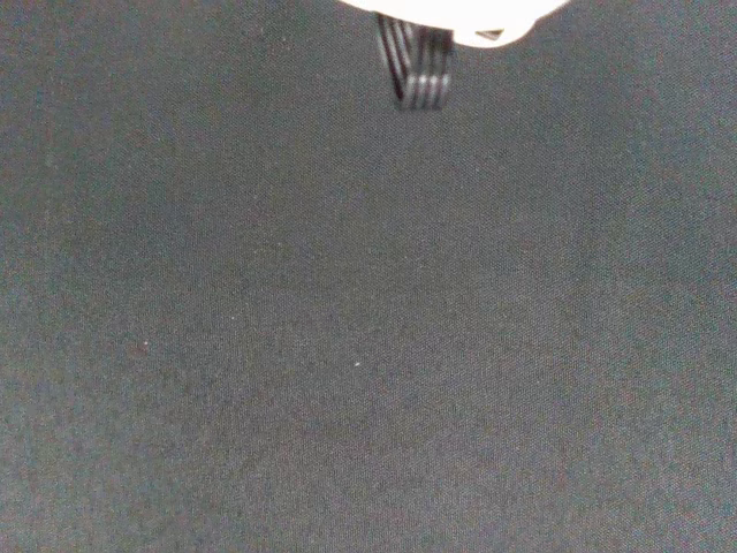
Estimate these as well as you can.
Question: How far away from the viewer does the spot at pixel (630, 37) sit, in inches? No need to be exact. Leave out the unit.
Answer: 9

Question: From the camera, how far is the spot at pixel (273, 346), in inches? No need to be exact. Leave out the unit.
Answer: 9

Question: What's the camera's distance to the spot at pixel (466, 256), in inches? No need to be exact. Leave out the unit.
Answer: 9

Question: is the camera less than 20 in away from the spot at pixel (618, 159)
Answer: yes

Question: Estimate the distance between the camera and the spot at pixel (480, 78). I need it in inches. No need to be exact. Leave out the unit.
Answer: 9

